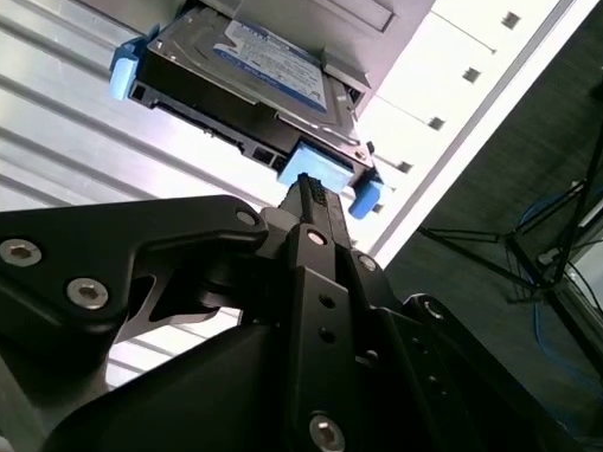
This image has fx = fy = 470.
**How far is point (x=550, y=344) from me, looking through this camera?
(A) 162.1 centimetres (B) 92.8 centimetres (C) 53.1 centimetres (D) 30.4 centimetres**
(A) 162.1 centimetres

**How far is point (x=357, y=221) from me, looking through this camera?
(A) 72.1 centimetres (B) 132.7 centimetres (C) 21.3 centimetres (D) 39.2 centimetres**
(D) 39.2 centimetres

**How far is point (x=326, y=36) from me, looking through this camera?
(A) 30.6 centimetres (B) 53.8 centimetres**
(A) 30.6 centimetres

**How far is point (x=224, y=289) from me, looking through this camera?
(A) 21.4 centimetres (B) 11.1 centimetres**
(B) 11.1 centimetres

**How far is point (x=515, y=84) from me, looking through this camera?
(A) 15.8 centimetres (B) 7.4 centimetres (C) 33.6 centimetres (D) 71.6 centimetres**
(C) 33.6 centimetres

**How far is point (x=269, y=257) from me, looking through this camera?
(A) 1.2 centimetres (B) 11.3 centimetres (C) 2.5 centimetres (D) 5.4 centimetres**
(B) 11.3 centimetres

